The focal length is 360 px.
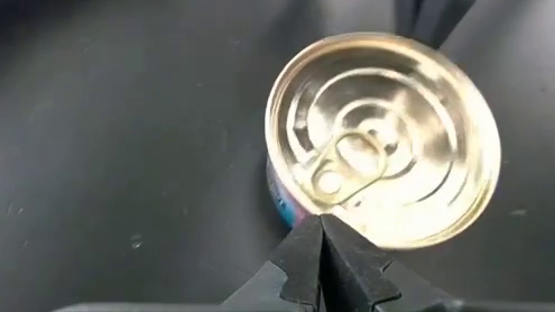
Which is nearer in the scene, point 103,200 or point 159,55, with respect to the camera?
point 103,200

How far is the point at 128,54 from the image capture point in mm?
182

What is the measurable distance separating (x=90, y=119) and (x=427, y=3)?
15.3 centimetres

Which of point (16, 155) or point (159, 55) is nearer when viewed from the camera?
point (16, 155)

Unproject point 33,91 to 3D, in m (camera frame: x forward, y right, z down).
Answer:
(0.169, -0.111, -0.029)

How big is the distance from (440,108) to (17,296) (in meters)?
0.172

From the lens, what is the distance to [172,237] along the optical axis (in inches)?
5.84

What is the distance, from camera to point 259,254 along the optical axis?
0.488 feet

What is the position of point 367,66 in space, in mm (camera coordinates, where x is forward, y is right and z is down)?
(139, 34, -34)

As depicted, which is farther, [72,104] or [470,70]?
[470,70]

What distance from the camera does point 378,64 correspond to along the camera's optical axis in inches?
5.49

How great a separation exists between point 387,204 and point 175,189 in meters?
0.088

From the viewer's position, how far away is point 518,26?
0.218 metres

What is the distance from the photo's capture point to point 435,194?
126 mm

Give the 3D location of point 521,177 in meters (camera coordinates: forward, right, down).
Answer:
(0.175, 0.122, 0.011)

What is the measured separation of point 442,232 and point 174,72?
139 millimetres

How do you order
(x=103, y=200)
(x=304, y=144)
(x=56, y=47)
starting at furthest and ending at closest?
(x=56, y=47) > (x=103, y=200) > (x=304, y=144)

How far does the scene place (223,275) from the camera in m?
0.144

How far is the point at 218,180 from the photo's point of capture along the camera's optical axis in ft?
0.525

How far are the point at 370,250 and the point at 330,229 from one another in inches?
0.60

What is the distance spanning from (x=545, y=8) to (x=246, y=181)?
223mm

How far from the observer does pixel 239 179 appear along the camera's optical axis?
0.161 m

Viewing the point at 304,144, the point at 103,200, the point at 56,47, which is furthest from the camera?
the point at 56,47
